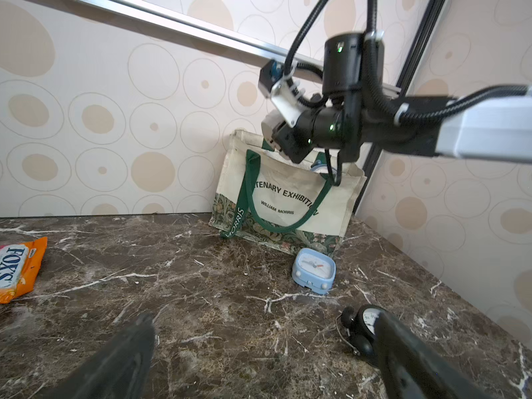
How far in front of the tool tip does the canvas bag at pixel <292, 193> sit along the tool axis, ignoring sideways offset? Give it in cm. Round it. approx. 36 cm
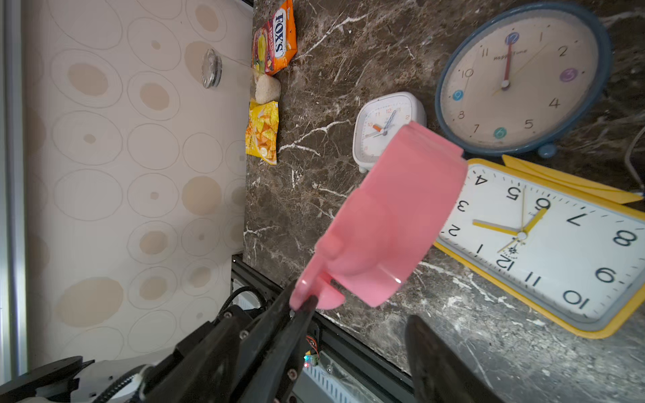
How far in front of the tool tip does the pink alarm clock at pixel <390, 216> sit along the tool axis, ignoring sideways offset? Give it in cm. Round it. approx. 2 cm
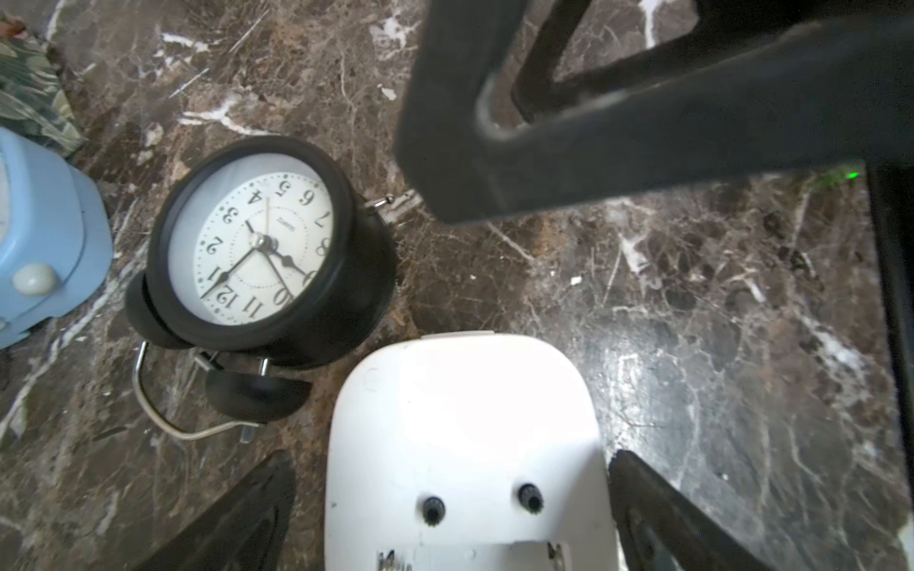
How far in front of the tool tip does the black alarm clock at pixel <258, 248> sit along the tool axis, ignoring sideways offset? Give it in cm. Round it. approx. 6 cm
